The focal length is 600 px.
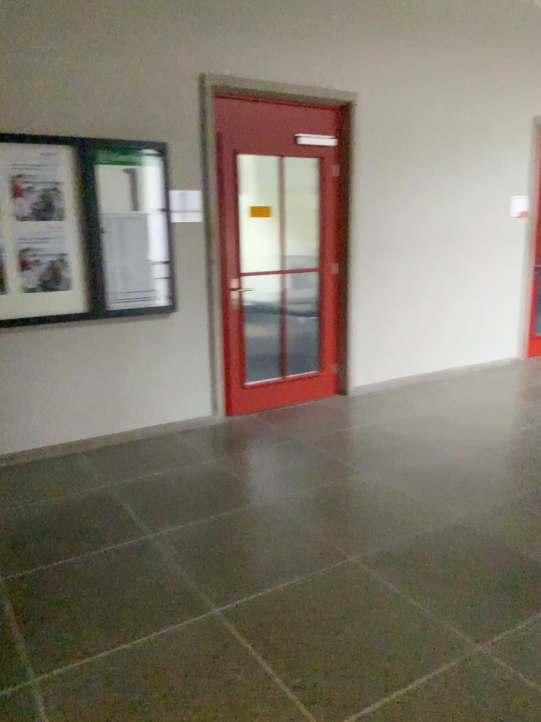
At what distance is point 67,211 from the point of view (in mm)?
3748

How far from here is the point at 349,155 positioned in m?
4.81

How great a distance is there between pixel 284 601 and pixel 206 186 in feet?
9.40

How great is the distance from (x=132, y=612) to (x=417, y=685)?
1070 millimetres

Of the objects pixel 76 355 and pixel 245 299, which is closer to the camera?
pixel 76 355

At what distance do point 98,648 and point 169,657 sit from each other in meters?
0.26

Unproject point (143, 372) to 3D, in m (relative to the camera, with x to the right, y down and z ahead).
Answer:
(-0.88, 0.13, 4.20)

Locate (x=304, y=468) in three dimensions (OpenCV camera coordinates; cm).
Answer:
(21, 70, 365)

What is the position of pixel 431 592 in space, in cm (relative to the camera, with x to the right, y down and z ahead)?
(65, 96, 240)

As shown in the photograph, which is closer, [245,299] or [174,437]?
[174,437]

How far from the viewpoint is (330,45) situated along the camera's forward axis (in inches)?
177

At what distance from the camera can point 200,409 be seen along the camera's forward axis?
4.46m

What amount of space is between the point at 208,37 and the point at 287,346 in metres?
2.34

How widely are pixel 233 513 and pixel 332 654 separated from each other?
1124 millimetres

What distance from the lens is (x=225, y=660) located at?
6.70 ft

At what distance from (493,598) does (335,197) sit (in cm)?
335

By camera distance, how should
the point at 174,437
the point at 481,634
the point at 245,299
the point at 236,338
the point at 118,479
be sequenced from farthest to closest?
the point at 245,299 → the point at 236,338 → the point at 174,437 → the point at 118,479 → the point at 481,634

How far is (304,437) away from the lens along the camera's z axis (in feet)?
13.7

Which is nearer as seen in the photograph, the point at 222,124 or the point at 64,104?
the point at 64,104

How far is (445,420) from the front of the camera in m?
4.48

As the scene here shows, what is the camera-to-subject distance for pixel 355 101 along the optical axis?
15.4 ft

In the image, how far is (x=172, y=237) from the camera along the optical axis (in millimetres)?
4129

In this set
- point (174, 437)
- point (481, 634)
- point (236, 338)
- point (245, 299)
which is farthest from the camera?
point (245, 299)
